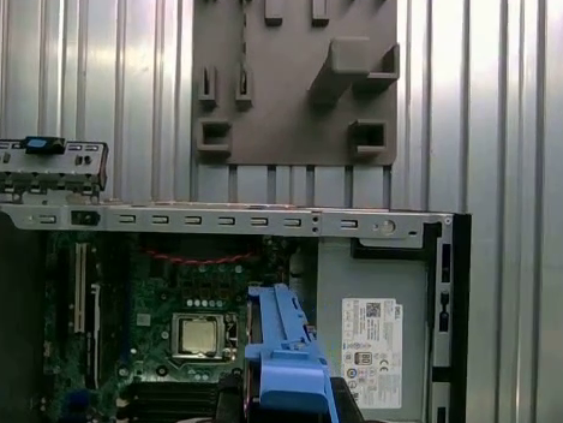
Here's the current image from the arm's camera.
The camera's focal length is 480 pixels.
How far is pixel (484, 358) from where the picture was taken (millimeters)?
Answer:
That's 510 millimeters.
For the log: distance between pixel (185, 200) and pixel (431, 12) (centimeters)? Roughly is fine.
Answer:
Just about 32 centimeters.
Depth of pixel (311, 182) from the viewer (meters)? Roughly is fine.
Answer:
That's 0.49 meters.
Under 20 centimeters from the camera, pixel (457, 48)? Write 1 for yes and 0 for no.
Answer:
0
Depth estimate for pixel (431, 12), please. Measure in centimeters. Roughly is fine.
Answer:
Depth: 50 centimeters.
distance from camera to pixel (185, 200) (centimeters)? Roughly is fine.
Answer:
Approximately 48 centimeters.
